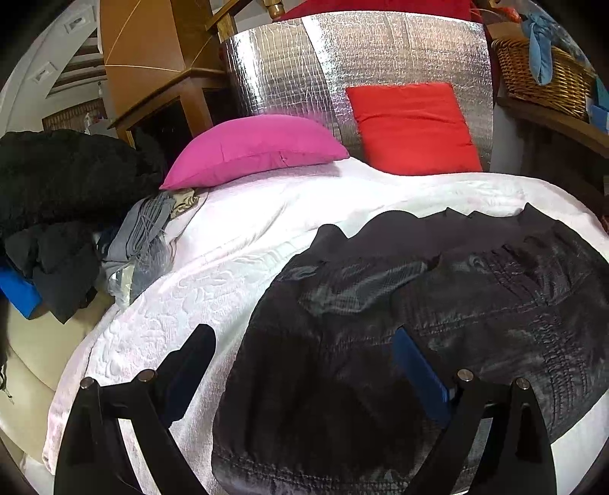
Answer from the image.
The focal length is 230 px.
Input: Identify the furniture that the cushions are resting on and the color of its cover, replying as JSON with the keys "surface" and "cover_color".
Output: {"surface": "bed", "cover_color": "white"}
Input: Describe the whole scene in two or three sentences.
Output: A black garment lies on a bed with a white cover, with a pink pillow and a red pillow near a shiny silver padded panel at the back. Dark clothes are piled on the left, and a wicker basket sits on a wooden surface at the upper right. Black gripper fingers reach in from the bottom of the view.
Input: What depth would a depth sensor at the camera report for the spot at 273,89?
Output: ~28 inches
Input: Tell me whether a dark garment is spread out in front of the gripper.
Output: Yes, a dark, wrinkled garment is spread out there.
